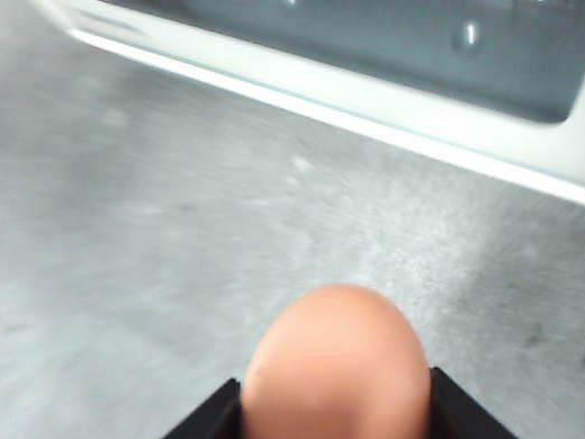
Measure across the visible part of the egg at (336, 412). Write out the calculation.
Real size: about 3.8 cm
Edge pixels: (242, 412), (429, 412)
Size in the image = 429 - 242 = 187 px
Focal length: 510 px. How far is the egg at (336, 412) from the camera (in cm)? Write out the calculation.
Depth = focal length * real size / size in the image = 510 * 3.8 / 187 = 10.4 cm
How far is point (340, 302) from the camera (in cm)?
10.8
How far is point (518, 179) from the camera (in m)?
0.221
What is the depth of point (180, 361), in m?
0.266
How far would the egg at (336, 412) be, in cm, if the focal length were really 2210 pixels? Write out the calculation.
Depth = focal length * real size / size in the image = 2210 * 3.8 / 187 = 44.9 cm
